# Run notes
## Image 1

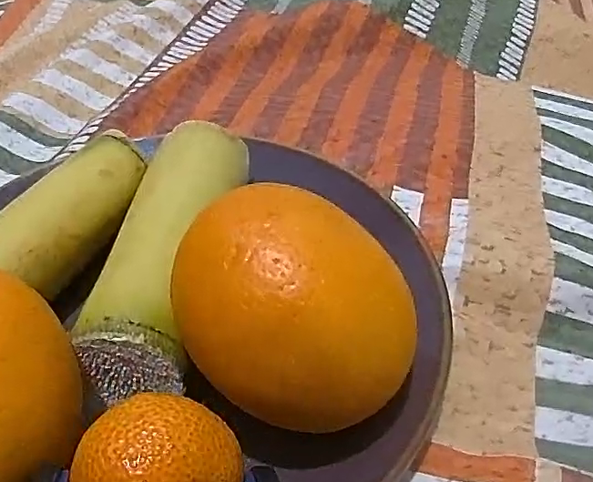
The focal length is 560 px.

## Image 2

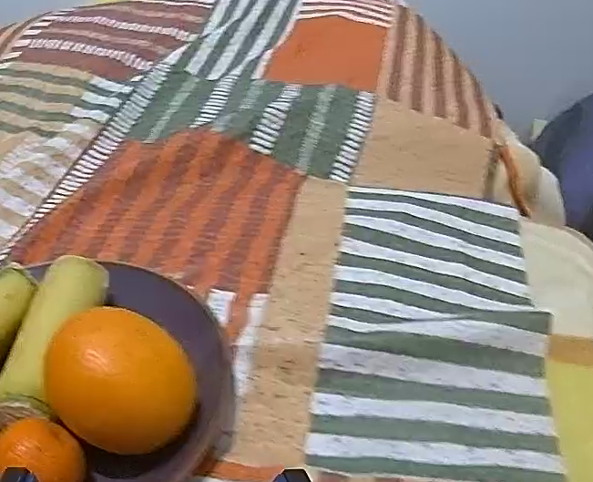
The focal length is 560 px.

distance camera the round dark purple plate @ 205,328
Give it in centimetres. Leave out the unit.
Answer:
26.7
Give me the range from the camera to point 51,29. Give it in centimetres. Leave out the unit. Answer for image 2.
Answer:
58.3
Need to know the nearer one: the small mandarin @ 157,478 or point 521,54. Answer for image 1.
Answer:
small mandarin @ 157,478
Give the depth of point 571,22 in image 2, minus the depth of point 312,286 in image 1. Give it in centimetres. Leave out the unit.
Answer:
120.1
